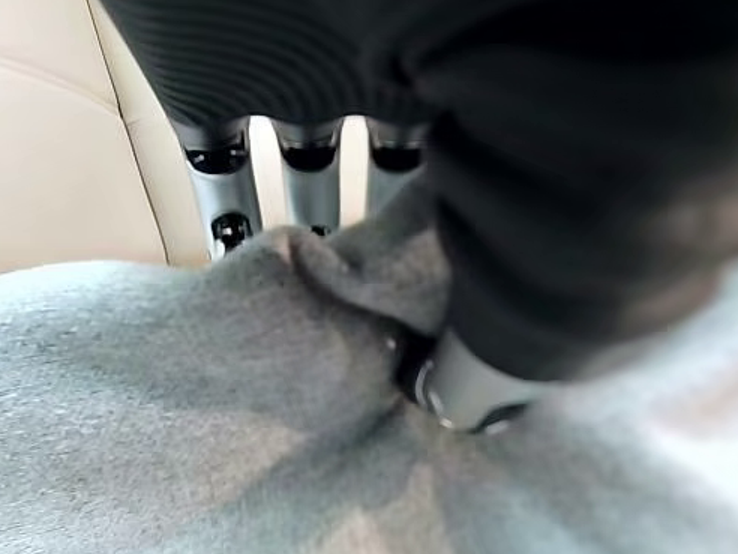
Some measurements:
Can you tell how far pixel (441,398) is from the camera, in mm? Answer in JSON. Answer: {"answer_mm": 95}
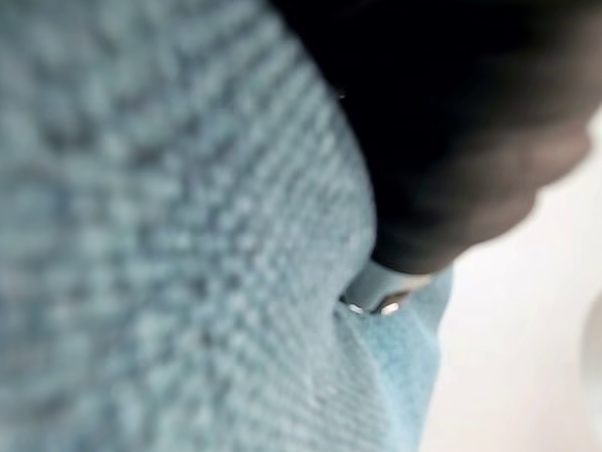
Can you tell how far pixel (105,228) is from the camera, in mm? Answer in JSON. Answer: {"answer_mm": 39}
